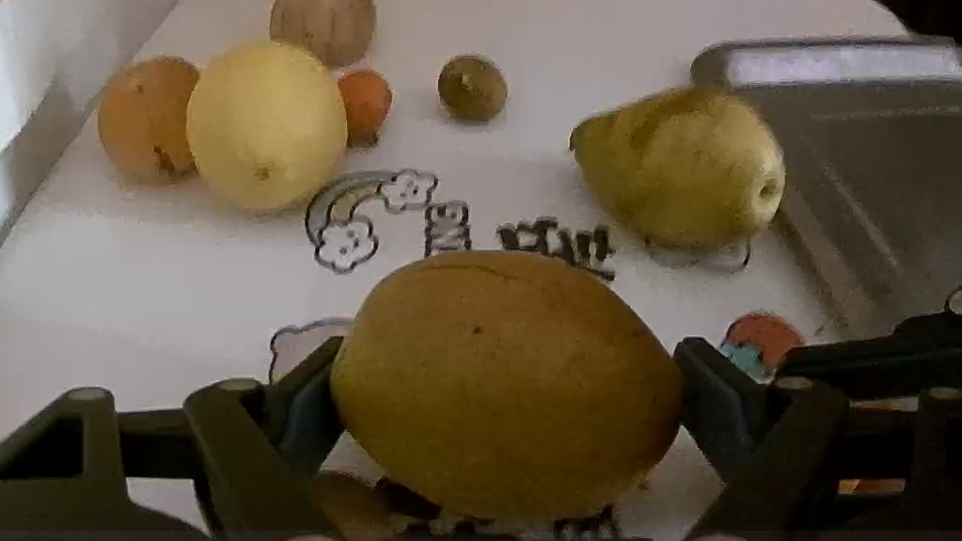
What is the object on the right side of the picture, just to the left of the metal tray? It is a greenish-yellow pear lying on its side.
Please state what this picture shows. The picture shows a dark gripper holding a large yellow-brown fruit above a white surface on which several other fruits are lying.
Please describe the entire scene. A dark two-sided gripper holds a large yellow-brown fruit over a white surface decorated with cartoon drawings, including a rainbow with smiling clouds. Beyond it, a group of round yellow, orange and brownish items lies on the left, with a small brown fruit near the middle and a pear on the right. A grey metal tray is at the right edge.
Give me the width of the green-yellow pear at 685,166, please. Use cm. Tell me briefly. Close to 6.1 cm.
